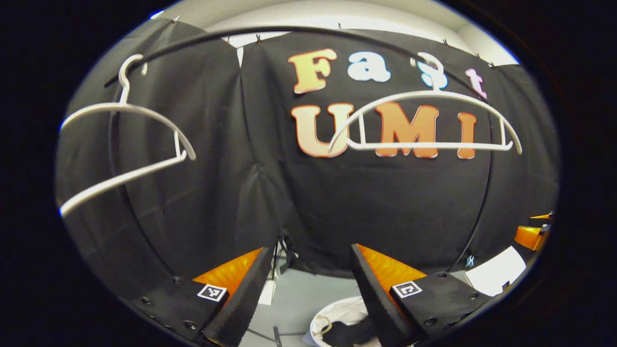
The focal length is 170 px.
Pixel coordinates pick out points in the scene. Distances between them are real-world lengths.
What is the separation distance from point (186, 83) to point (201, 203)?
0.65m

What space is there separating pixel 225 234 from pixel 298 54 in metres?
1.22

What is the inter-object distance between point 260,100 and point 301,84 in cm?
27.6

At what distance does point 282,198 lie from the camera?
1054 millimetres

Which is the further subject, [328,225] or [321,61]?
[328,225]

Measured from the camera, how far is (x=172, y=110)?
474 millimetres

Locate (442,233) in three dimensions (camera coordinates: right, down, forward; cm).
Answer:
(82.6, 41.7, 73.2)

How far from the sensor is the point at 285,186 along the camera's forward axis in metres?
1.04

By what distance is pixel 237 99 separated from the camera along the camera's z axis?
886 millimetres

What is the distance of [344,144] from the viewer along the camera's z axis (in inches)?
32.59

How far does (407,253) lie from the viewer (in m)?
0.88

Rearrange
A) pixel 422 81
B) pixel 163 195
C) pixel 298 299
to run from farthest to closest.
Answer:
pixel 298 299 > pixel 422 81 > pixel 163 195

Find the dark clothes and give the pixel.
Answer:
(352,333)

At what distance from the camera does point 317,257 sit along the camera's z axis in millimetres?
1182

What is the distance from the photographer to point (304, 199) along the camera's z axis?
1.04 meters

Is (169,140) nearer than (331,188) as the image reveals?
Yes

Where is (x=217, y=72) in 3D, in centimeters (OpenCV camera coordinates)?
(-51.9, -66.0, 69.7)

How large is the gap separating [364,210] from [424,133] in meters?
0.60
